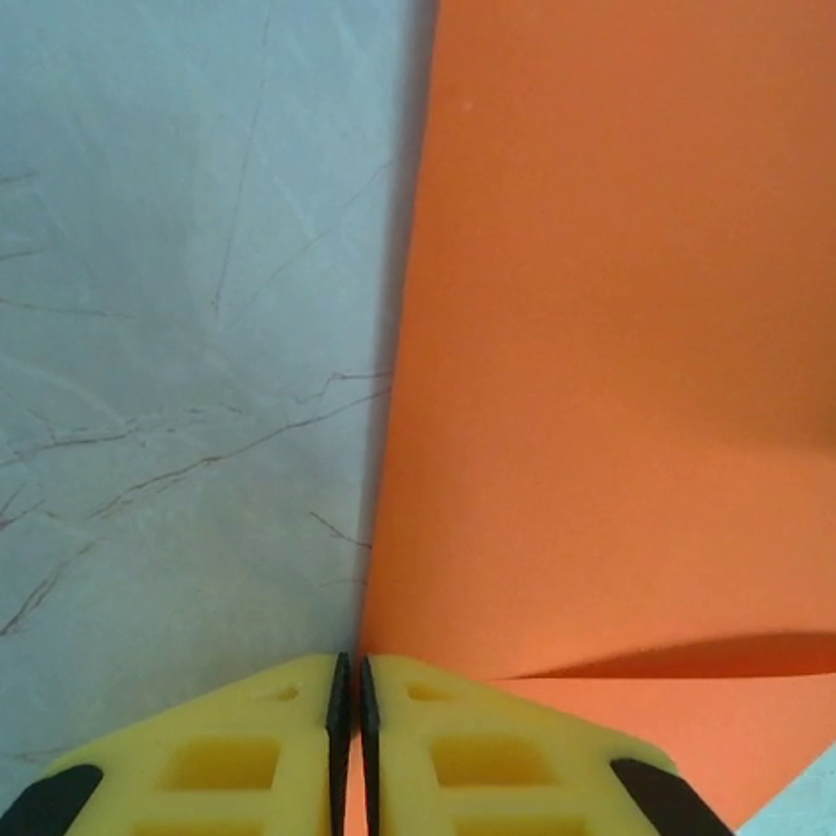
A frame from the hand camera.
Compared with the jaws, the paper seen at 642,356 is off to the right.
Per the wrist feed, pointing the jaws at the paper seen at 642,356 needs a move up.
